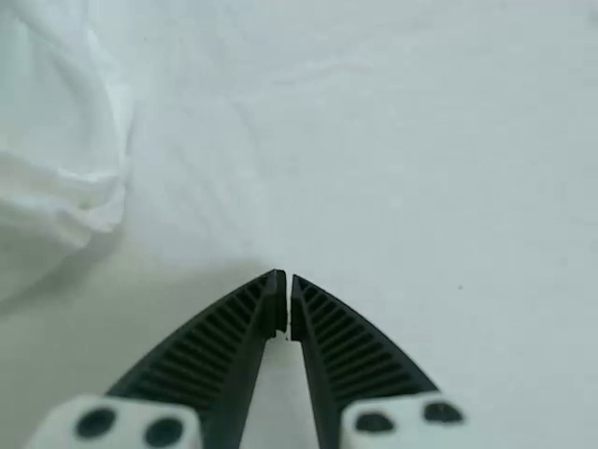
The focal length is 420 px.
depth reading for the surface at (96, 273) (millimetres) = 134
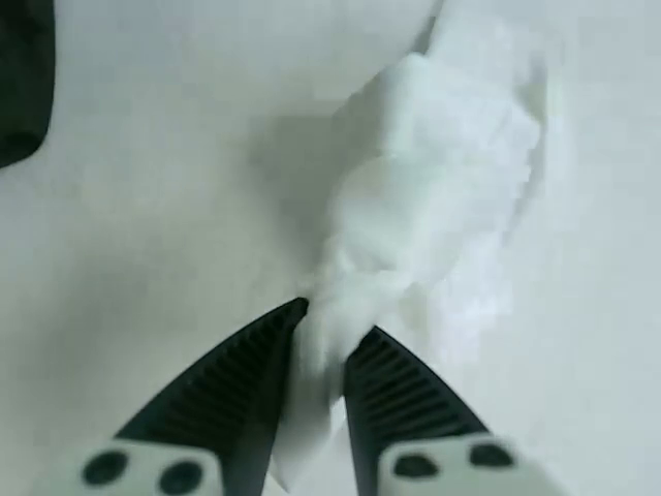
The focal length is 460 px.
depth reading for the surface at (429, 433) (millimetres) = 86
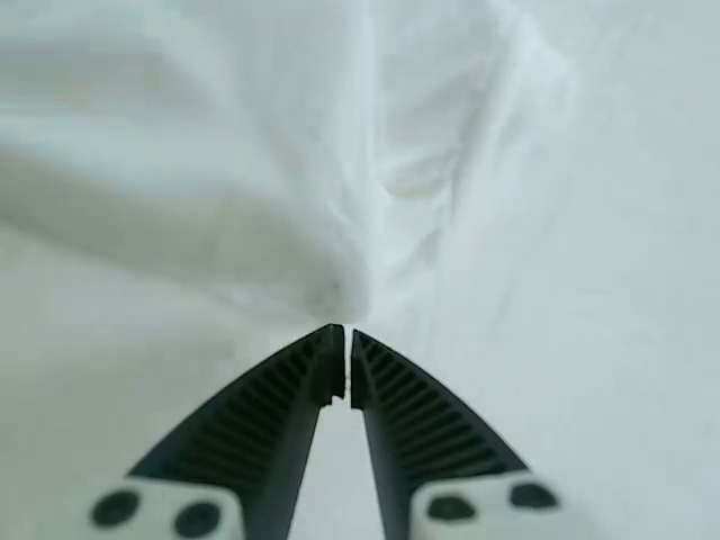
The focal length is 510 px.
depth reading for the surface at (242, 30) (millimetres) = 142
